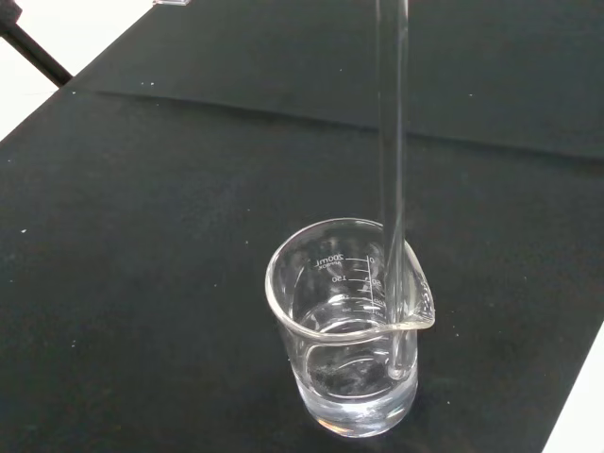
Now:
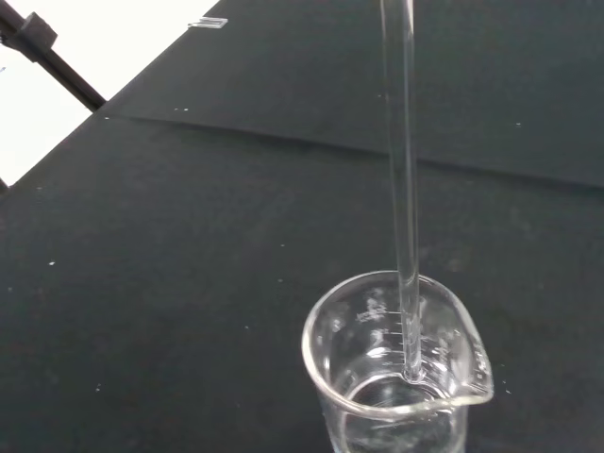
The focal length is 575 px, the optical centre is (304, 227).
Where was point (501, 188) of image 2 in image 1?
[454, 154]
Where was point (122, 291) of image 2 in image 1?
[92, 255]
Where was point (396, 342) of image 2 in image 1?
[354, 288]
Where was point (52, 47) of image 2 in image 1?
[17, 22]
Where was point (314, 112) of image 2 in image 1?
[278, 86]
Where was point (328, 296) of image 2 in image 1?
[289, 241]
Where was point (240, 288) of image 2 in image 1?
[208, 250]
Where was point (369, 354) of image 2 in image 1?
[329, 301]
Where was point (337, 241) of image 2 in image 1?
[301, 205]
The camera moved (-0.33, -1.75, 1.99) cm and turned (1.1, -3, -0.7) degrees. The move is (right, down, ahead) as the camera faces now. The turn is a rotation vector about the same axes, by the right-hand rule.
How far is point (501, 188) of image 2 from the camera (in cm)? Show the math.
Same point in image 1: (454, 154)
Lens distortion: small
Corrected for the turn = (454, 154) rotated by (-1.1, 3, 0.7) degrees = (487, 166)
Disparity in y = 166 - 188 = -22 px
Pixels from centre = 166 - 227 = -61 px
Depth = (focal length * move down - pixels from centre * move ahead) / disparity = (575 * (-1.75) - (-61) * 1.99) / (-22) = (-1006.25 - (-121.39)) / (-22) = -884.86 / (-22) = 40.2 cm
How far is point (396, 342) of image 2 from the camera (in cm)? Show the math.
Same point in image 1: (354, 288)
Lens distortion: small
Corrected for the turn = (354, 288) rotated by (-1.1, 3, 0.7) degrees = (384, 300)
Disparity in y = 300 - 342 = -42 px
Pixels from centre = 300 - 227 = 73 px
Depth = (focal length * move down - pixels from centre * move ahead) / disparity = (575 * (-1.75) - 73 * 1.99) / (-42) = (-1006.25 - 145.27) / (-42) = -1151.52 / (-42) = 27.4 cm
